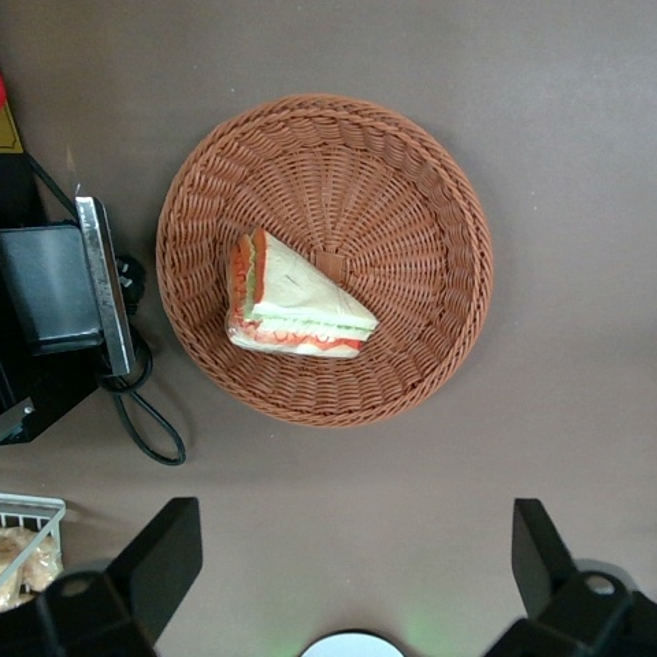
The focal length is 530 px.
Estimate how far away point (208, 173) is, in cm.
44.5
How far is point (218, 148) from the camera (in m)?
0.427
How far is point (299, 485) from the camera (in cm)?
59.9
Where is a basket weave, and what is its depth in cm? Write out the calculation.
Location: (337, 174)
Edge pixels: (158, 260), (492, 260)
Span in the image = 492 - 158 = 334 px
Physical span ≈ 29.0 cm
Distance from the camera = focal length · physical span / span in the image = 530 · 29.0 / 334 = 46.0 cm
